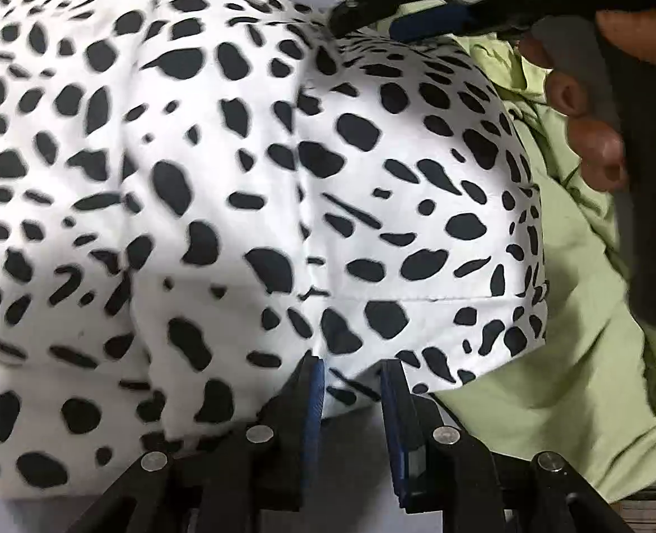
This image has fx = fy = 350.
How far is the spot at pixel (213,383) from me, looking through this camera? 93mm
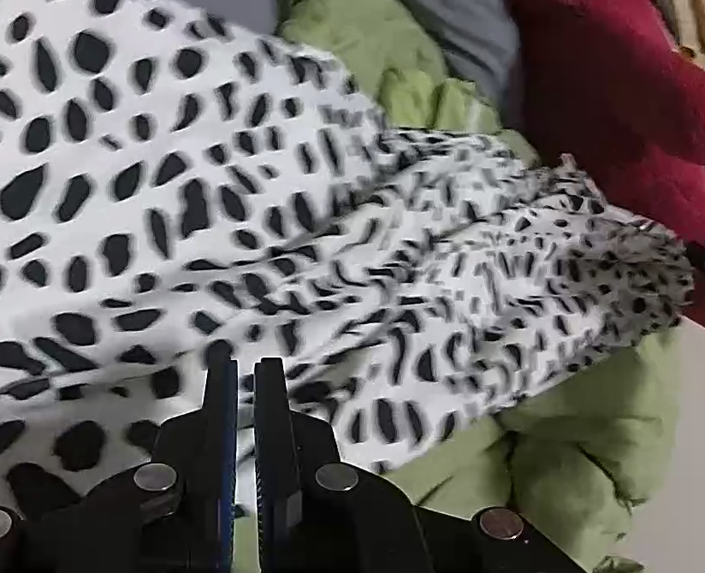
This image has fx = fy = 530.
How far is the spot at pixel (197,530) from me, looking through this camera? 69mm
